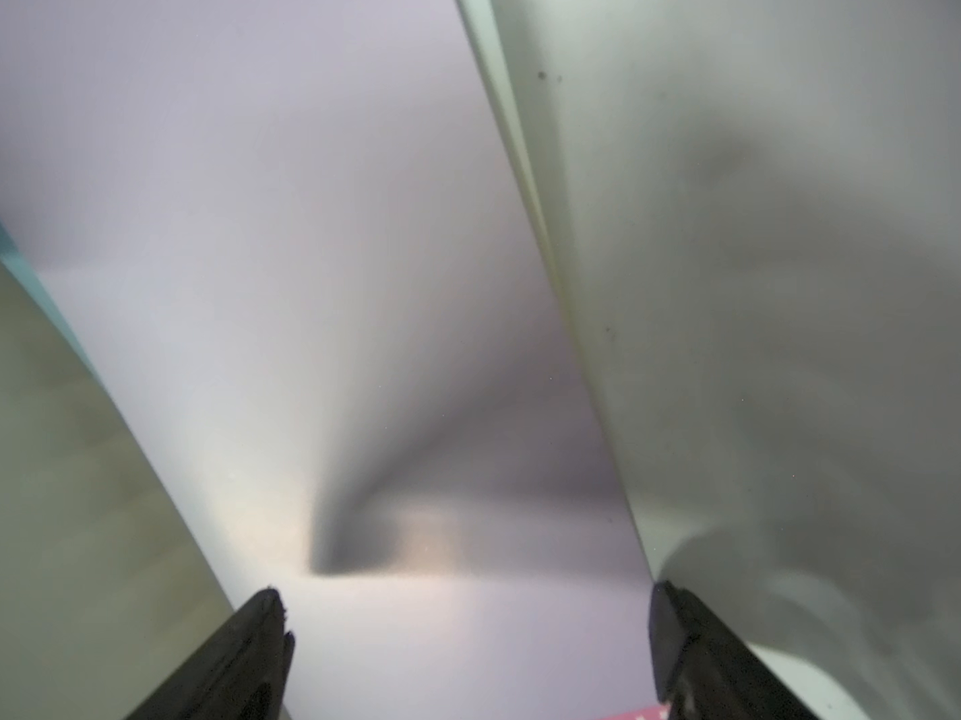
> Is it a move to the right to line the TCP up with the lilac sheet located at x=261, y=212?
Nope.
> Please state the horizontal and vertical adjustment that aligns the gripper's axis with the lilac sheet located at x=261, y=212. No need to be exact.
Left 4 cm; up 7 cm.
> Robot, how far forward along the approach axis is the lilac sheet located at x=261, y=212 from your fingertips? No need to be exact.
~2 cm.
